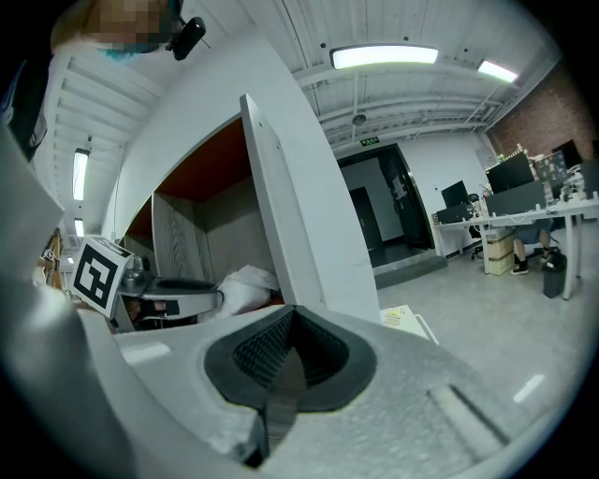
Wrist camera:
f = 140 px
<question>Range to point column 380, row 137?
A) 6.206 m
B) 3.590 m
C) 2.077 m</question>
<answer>C</answer>
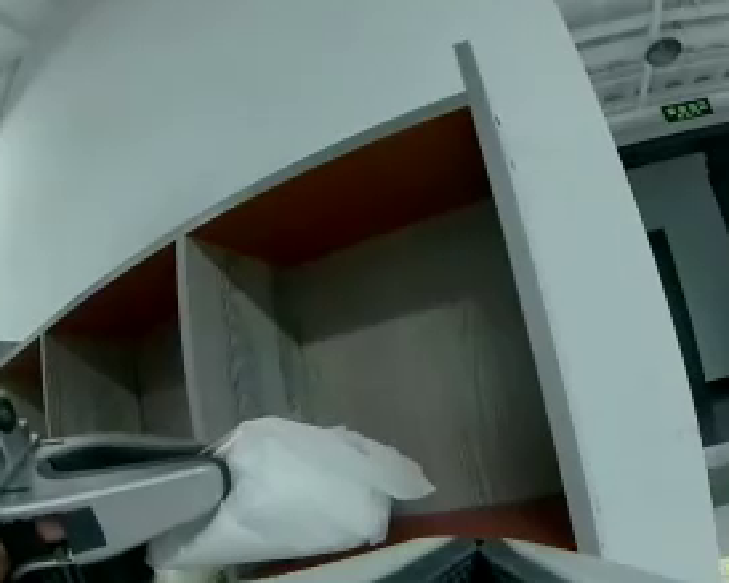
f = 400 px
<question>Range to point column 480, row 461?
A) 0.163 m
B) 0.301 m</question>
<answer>B</answer>
